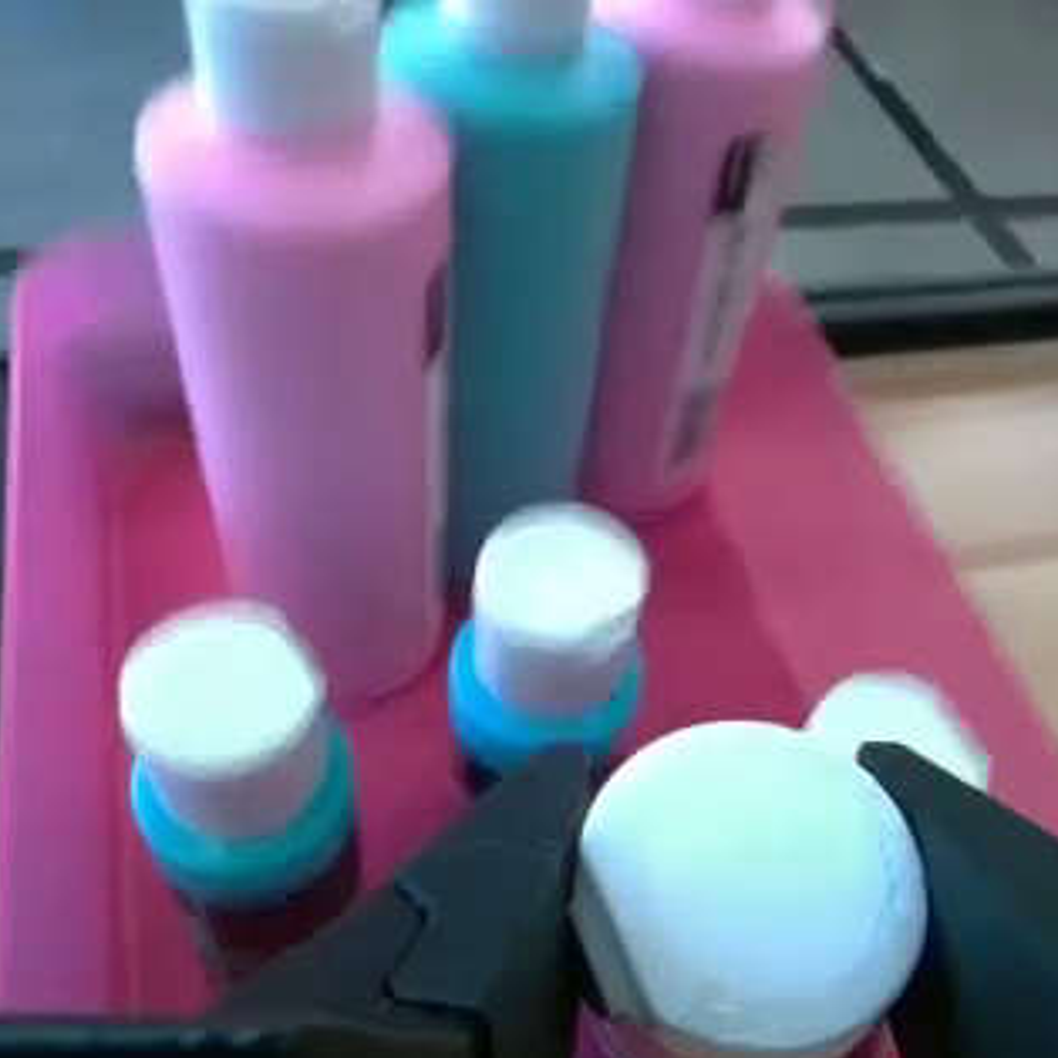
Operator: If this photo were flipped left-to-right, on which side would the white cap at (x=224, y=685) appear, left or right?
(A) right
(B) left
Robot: (A) right
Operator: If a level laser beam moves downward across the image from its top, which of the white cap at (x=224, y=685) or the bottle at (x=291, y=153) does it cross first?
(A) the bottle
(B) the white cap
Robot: (A) the bottle
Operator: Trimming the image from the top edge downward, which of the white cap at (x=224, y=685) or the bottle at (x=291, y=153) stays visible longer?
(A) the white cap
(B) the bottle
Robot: (A) the white cap
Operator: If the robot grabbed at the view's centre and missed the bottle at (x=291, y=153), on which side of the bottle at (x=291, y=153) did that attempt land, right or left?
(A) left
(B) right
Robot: (B) right
